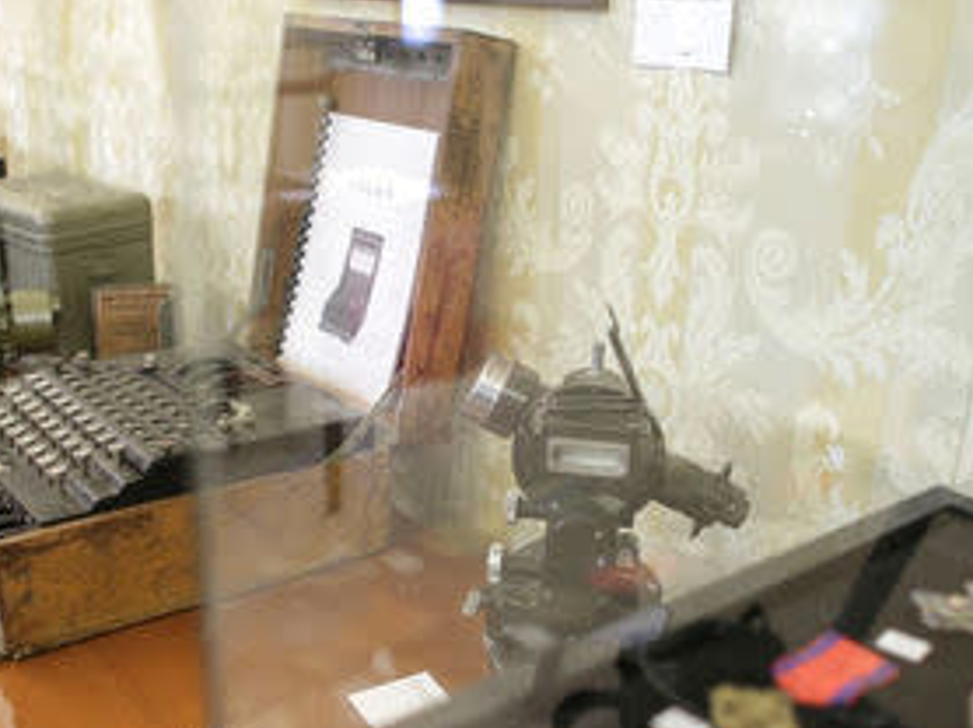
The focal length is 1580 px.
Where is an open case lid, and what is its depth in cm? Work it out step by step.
Location: (456, 194)
Edge pixels: (383, 26), (404, 439)
Size in pixels = sqrt((404 - 383)^2 + (439 - 26)^2) = 414 px
Real size ≈ 26.8 cm
Distance from the camera = focal length * real size / size in pixels = 1580 * 26.8 / 414 = 102.3 cm
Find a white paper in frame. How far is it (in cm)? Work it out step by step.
Location: (358, 257)
Edge pixels: (337, 393), (383, 124)
Size in pixels = sqrt((383 - 337)^2 + (393 - 124)^2) = 273 px
Real size ≈ 18.8 cm
Distance from the camera = focal length * real size / size in pixels = 1580 * 18.8 / 273 = 108.8 cm
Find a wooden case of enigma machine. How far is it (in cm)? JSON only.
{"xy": [152, 432], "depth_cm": 101.1}
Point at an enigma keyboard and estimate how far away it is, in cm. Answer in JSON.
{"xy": [113, 442], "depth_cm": 100.3}
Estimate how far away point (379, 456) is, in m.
1.035
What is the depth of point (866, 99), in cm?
80.6
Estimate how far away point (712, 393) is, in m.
0.913
